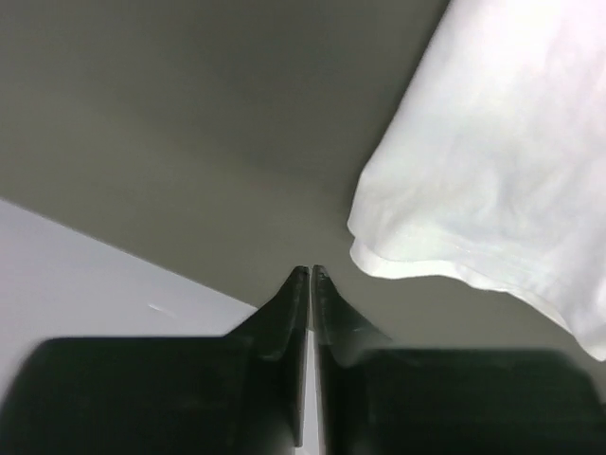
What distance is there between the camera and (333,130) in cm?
17.5

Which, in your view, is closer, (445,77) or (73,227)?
(445,77)

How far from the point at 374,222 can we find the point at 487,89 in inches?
2.95

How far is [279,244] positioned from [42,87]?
16.2cm

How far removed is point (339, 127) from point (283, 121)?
0.03m

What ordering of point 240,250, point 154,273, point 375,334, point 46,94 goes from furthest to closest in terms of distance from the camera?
point 154,273 > point 240,250 > point 46,94 > point 375,334

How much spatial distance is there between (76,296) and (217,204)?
0.20 m

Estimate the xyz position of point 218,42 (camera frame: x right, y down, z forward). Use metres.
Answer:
(-0.039, -0.081, 0.160)

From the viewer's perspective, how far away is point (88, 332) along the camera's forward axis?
0.32m

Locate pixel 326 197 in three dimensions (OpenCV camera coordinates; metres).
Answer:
(0.010, -0.017, 0.205)

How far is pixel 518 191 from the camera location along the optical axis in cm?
16.4

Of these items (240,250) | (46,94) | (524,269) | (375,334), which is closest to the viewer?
(375,334)

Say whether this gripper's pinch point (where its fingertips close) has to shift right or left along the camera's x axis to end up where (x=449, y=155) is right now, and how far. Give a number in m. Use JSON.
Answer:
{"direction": "right", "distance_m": 0.061}

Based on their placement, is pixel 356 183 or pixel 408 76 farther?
pixel 356 183

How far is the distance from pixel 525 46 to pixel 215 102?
13.3cm

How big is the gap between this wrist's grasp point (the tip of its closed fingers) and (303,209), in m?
0.07

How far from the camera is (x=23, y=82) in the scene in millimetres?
205

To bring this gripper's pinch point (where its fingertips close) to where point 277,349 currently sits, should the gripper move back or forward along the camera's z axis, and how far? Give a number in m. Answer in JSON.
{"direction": "back", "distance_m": 0.076}

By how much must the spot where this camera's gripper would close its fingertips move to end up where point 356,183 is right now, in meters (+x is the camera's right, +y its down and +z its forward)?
(0.024, -0.042, 0.044)

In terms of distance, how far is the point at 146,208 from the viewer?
0.833 feet

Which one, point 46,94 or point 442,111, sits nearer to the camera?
point 442,111

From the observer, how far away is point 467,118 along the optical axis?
148 millimetres

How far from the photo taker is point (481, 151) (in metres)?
0.16

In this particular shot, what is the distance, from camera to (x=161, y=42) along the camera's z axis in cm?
16.7

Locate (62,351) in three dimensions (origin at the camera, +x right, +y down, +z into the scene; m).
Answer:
(-0.023, 0.011, 0.034)

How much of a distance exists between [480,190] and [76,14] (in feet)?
0.66

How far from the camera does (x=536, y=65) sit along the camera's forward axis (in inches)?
5.03
